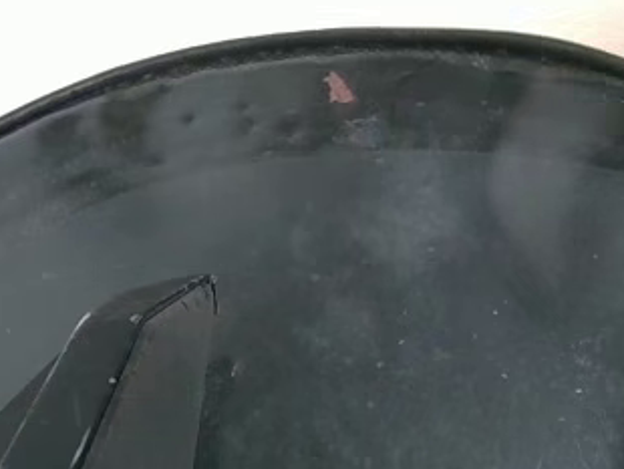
Next, the distance between the spot at pixel 498,111 and the spot at pixel 143,347. Answer in m. 0.070
Say the depth of the spot at pixel 89,174. Answer in m. 0.125
Give an estimate of the distance between the spot at pixel 41,206 and the spot at pixel 405,451. Answer in m. 0.066
Which of these is closer to the viewer: the spot at pixel 41,206 or the spot at pixel 405,451? spot at pixel 405,451
The spot at pixel 105,461 — depth? Answer in m. 0.066
